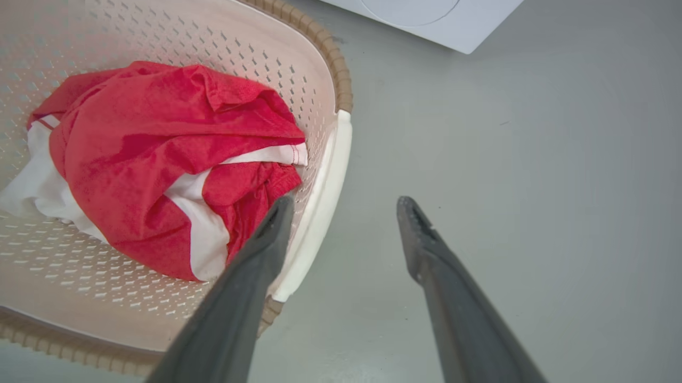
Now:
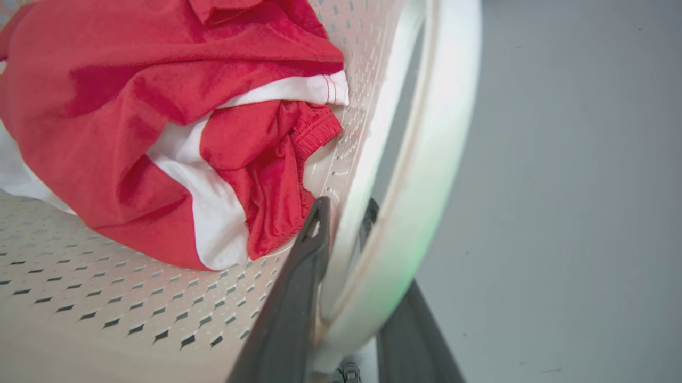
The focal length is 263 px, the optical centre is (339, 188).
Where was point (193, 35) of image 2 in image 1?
[208, 118]
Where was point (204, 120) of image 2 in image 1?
[207, 171]
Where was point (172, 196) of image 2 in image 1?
[178, 222]
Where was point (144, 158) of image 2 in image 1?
[163, 195]
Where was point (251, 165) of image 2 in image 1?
[236, 203]
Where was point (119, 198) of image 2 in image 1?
[144, 222]
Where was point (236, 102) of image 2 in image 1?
[231, 161]
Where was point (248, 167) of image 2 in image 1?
[234, 205]
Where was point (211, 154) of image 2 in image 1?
[209, 194]
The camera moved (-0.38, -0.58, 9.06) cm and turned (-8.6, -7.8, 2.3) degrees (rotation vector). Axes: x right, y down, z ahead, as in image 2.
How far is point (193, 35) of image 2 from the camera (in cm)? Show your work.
Same point in image 1: (208, 118)
Lens distortion: small
With the camera's turn undone = (208, 118) rotated by (8.6, 7.8, -2.3) degrees = (241, 84)
Shift in y = 84 - 35 = 49 px
Pixels from centre = 84 - 188 = -104 px
Depth = (focal length * move down - pixels from centre * move ahead) / shift = (263 * (-0.58) - (-104) * 9.06) / 49 = (-152.54 - (-942.24)) / 49 = 789.7 / 49 = 16.1 cm
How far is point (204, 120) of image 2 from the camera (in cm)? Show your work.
Same point in image 1: (207, 171)
Lens distortion: small
With the camera's turn undone = (207, 171) rotated by (8.6, 7.8, -2.3) degrees = (246, 137)
Shift in x = 246 - 204 = 42 px
Pixels from centre = 246 - 339 = -93 px
Depth = (focal length * move right - pixels from centre * move ahead) / shift = (263 * (-0.38) - (-93) * 9.06) / 42 = (-99.94 - (-842.58)) / 42 = 742.64 / 42 = 17.7 cm
